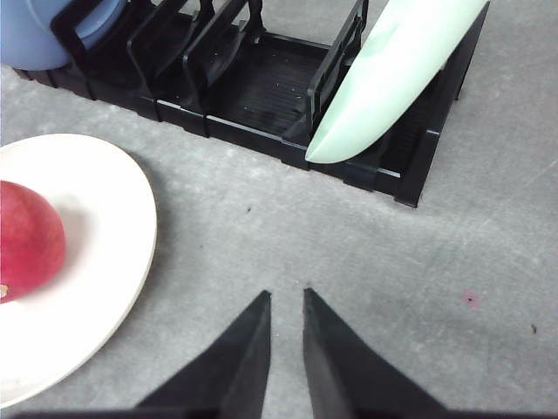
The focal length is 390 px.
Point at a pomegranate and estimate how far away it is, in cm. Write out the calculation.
Position in the image: (31, 230)
Edge pixels: (32, 190), (32, 290)
Apparent span = 290 − 190 = 100 px
Actual span ≈ 6.3 cm
Depth = focal length × actual span ÷ apparent span = 390 × 6.3 ÷ 100 = 24.6 cm
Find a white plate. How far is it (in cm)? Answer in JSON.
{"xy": [53, 327], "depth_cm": 26.1}
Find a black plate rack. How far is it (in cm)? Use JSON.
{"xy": [242, 85], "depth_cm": 34.7}
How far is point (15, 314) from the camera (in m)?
0.27
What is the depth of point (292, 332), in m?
0.25
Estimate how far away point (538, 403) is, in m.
0.21
